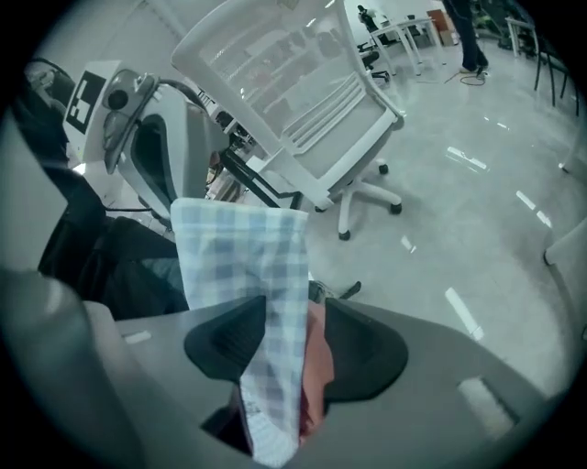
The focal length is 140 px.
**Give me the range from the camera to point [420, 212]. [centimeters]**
I'd say 53.7 cm.

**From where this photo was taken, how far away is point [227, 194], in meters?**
Estimated at 2.265 m.

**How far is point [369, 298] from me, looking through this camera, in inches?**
Its depth is about 21.3 in.

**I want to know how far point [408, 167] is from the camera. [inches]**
I'd say 25.8 in.

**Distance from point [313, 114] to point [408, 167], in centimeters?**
It comes to 72.2 cm.

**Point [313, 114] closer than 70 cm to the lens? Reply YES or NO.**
YES

